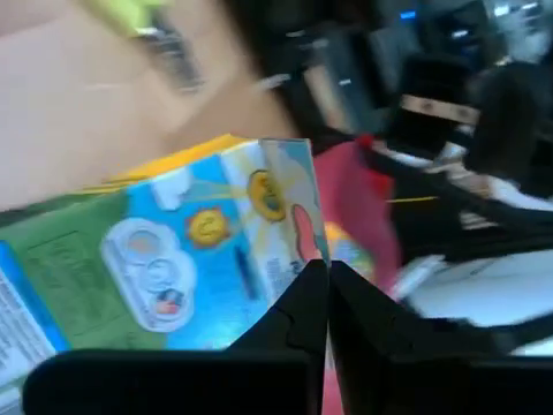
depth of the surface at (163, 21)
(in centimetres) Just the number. 28.7
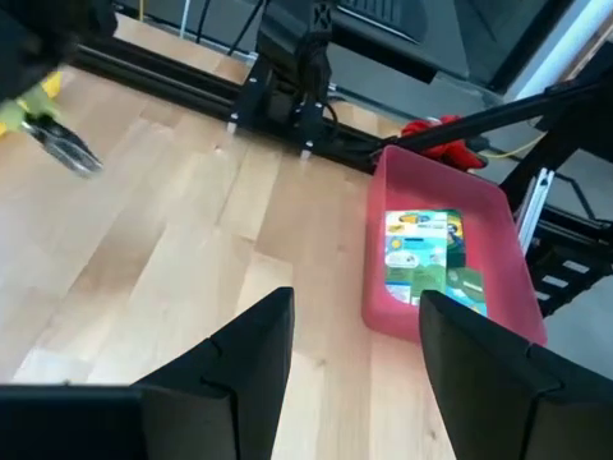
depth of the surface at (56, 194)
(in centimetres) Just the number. 41.5
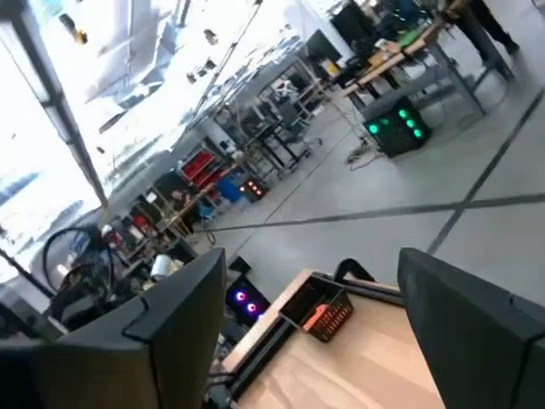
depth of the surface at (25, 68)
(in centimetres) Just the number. 222.8
